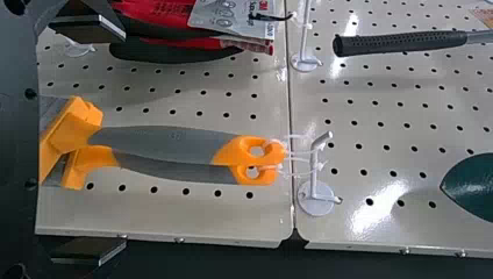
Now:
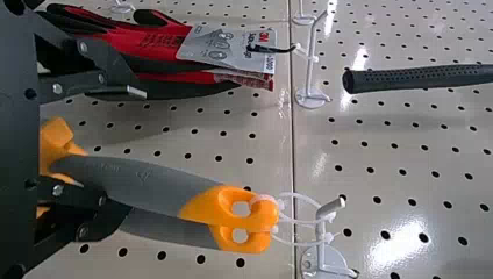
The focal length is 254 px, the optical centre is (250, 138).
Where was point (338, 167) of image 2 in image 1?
[328, 121]
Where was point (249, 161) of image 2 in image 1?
[252, 116]
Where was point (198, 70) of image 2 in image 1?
[207, 36]
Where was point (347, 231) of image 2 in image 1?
[333, 170]
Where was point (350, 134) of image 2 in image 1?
[338, 93]
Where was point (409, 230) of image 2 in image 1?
[383, 168]
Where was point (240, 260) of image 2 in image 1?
[249, 193]
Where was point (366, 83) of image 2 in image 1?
[353, 47]
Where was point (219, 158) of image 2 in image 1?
[226, 115]
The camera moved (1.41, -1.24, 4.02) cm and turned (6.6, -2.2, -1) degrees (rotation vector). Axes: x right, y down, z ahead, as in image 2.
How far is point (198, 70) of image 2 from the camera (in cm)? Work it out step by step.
Same point in image 1: (207, 36)
Lens distortion: small
Without the rotation = (207, 36) rotated by (-6.6, 2.2, 1) degrees = (220, 68)
Shift in x = 220 - 198 = 22 px
Pixels from centre = 220 - 250 = -30 px
Depth = (focal length × move right - pixels from centre × move ahead) / shift = (254 × 1.41 - (-30) × 4.02) / 22 = (358.14 - (-120.6)) / 22 = 478.74 / 22 = 21.8 cm
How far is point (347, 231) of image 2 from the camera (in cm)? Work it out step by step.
Same point in image 1: (333, 170)
Lens distortion: small
Without the rotation = (333, 170) rotated by (-6.6, 2.2, 1) degrees = (345, 203)
Shift in y = 203 - 231 = -28 px
Pixels from centre = 203 - 138 = 65 px
Depth = (focal length × move down - pixels from centre × move ahead) / shift = (254 × (-1.24) - 65 × 4.02) / (-28) = (-314.96 - 261.3) / (-28) = -576.26 / (-28) = 20.6 cm
